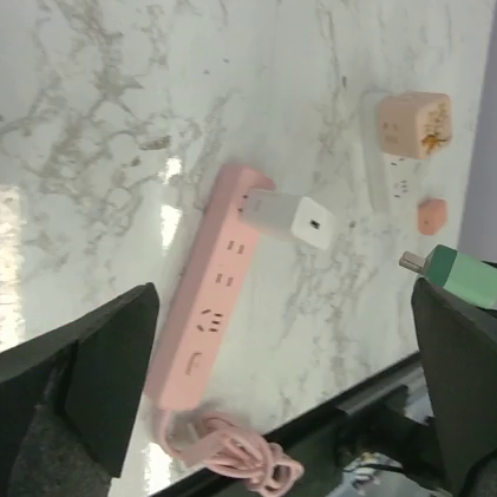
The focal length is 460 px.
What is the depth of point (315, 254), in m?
0.51
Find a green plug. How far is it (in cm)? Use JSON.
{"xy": [466, 276], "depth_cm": 27.7}
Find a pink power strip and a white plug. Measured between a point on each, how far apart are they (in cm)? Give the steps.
Pink power strip: pixel (191, 335), depth ≈ 36.1 cm
White plug: pixel (286, 216), depth ≈ 34.9 cm
Difference across the image ≈ 11.8 cm
Depth difference = 36.1 - 34.9 = 1.2 cm
Total distance = √(difference across the image² + depth difference²) = √(11.8² + 1.2²) = 11.9 cm
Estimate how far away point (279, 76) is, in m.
0.42
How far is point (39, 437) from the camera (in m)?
0.08
